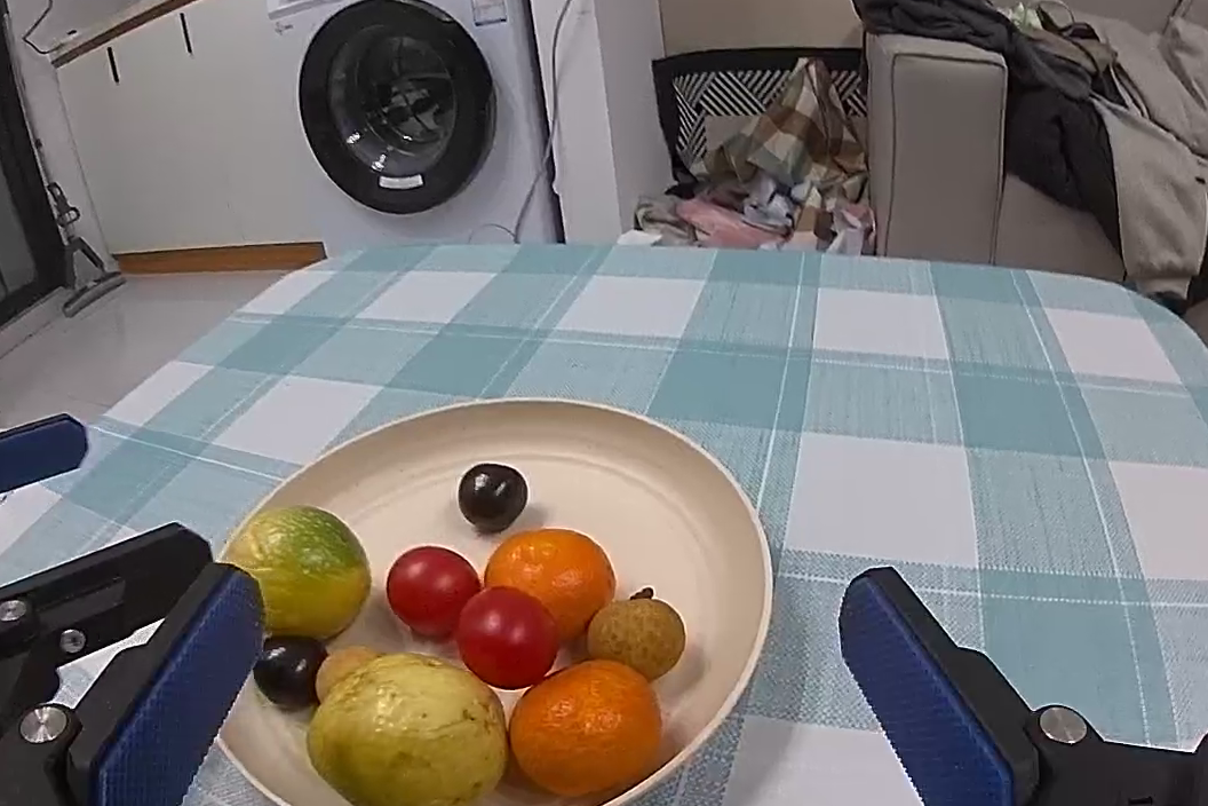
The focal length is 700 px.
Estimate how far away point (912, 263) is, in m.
0.431
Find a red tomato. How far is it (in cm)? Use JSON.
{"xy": [503, 635], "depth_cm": 18.5}
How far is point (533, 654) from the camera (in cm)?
18.6
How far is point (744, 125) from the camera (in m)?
1.641
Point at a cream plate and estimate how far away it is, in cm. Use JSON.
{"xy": [675, 527], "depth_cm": 25.5}
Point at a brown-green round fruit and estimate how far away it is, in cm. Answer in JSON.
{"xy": [643, 635], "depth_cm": 19.1}
